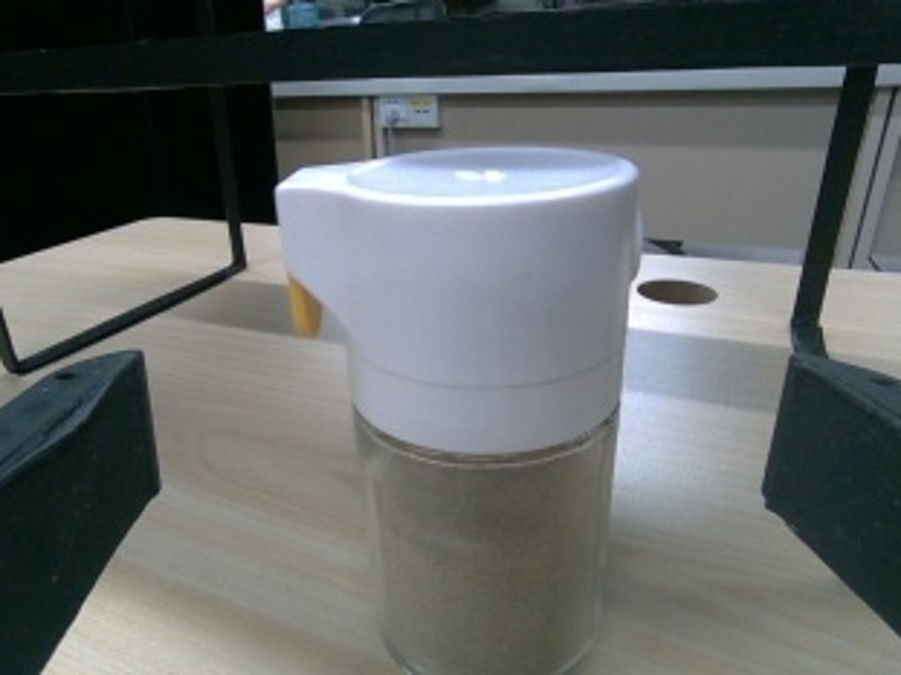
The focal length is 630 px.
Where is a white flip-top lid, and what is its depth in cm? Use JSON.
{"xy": [462, 247], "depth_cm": 10.1}
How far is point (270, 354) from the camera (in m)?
0.35
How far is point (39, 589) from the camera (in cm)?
6.4
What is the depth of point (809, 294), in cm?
33.4
